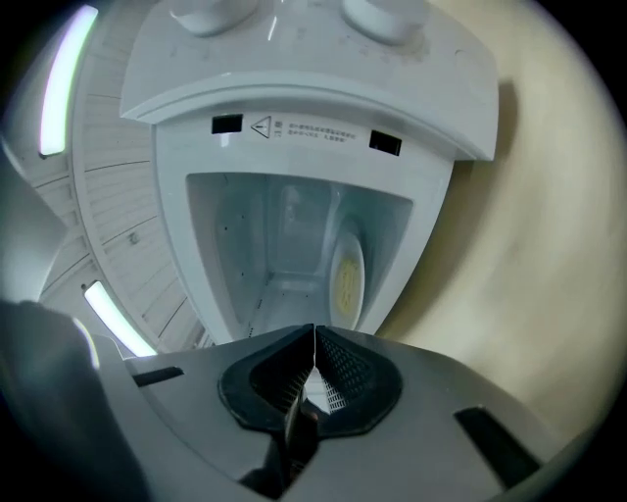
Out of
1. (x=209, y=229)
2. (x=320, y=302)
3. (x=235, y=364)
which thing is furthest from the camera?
(x=320, y=302)

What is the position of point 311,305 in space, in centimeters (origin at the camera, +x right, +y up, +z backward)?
(-1.0, -14.7, -37.0)

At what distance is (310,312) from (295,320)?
1.70 inches

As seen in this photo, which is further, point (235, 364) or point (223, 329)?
point (223, 329)

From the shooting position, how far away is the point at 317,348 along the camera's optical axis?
0.097 metres

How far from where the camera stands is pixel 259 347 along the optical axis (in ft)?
0.220

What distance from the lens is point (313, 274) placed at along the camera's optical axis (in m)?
0.441

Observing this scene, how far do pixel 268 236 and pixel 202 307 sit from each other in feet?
0.827

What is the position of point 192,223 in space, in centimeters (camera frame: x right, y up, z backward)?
(-11.2, 2.4, -11.2)

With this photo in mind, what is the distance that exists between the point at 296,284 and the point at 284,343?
1.119 ft

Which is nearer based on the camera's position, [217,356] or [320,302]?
[217,356]

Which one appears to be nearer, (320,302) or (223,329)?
(223,329)

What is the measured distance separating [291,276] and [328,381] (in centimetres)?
34.6

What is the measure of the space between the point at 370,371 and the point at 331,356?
0.036 meters

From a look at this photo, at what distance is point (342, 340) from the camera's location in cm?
8.0

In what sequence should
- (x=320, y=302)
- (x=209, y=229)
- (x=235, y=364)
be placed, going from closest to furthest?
1. (x=235, y=364)
2. (x=209, y=229)
3. (x=320, y=302)

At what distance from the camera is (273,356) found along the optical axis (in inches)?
2.45

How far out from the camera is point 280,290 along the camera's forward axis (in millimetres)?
385

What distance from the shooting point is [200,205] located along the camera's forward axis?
0.120 metres

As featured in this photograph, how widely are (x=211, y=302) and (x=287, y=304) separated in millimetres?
223

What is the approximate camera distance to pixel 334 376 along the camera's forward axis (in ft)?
0.265

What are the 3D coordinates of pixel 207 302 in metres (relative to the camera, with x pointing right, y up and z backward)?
(-0.136, -0.068, -0.157)

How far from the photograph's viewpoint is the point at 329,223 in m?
0.384
